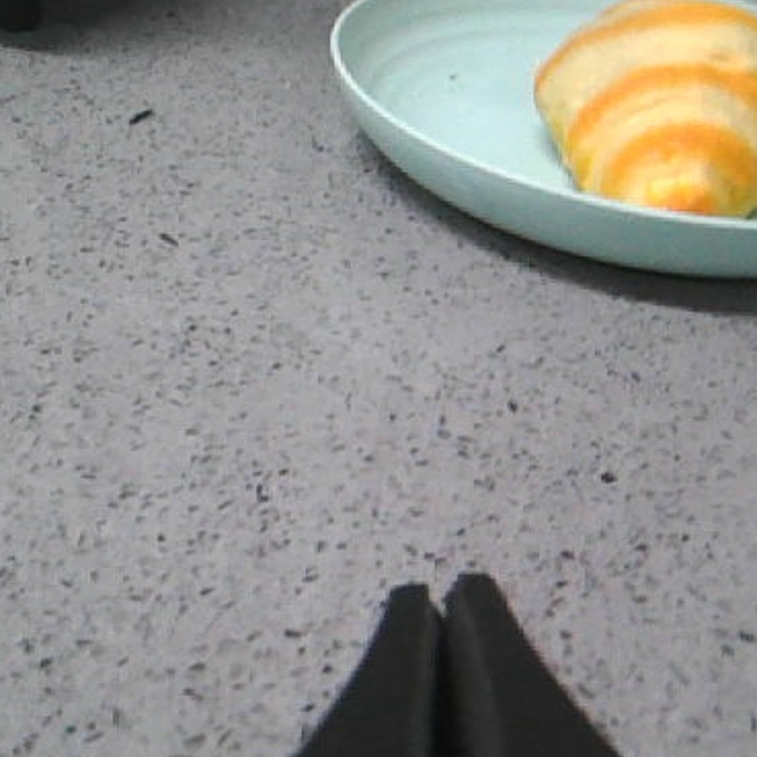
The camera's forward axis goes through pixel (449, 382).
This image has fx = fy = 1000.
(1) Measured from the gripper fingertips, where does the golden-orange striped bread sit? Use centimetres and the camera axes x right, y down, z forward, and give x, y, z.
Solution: [6.1, -10.6, 15.4]
